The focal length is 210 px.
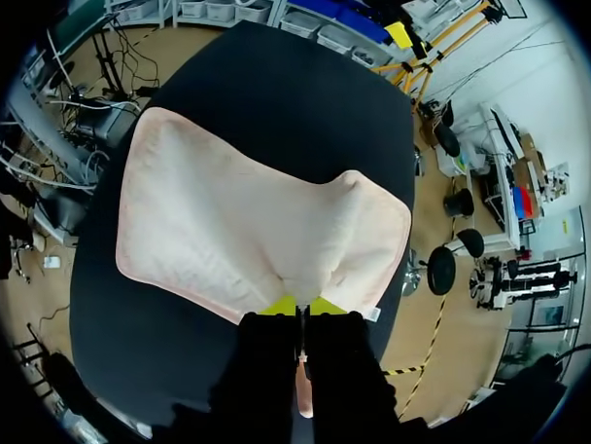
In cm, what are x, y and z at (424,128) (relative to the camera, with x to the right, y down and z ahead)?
(138.4, -102.5, 172.9)

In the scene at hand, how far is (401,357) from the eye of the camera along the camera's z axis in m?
1.23

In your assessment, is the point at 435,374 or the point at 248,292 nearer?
the point at 248,292

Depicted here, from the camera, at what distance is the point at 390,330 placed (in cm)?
38.2

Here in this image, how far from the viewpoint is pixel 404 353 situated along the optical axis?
4.079 feet

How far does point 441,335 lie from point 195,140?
91.42 inches

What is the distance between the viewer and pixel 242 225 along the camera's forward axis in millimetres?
332

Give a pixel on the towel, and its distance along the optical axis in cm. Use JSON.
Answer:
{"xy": [243, 216], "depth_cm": 33.3}

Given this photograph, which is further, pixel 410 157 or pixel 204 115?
pixel 410 157

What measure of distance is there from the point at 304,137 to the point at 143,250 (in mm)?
374

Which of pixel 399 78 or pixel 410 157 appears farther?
pixel 399 78

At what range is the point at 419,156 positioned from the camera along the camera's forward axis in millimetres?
1608

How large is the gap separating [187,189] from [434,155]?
93.47 inches

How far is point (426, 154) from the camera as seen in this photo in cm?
173.5

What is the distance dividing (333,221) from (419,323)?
1615mm

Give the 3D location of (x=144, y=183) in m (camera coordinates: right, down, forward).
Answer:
(-0.261, -0.066, 0.278)

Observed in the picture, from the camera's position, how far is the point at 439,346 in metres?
1.38

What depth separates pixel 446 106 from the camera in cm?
97.4
